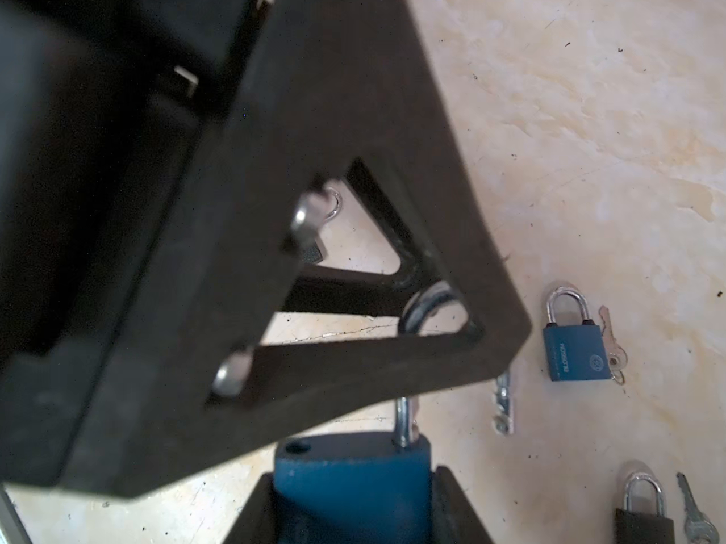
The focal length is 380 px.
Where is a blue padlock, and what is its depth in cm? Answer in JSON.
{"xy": [574, 346], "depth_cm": 25.8}
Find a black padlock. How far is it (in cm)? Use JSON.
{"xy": [642, 530], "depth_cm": 23.1}
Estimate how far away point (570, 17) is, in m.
0.357
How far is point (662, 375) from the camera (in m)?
0.267
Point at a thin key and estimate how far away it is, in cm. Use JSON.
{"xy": [702, 532], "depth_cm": 23.9}
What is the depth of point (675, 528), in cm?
24.1
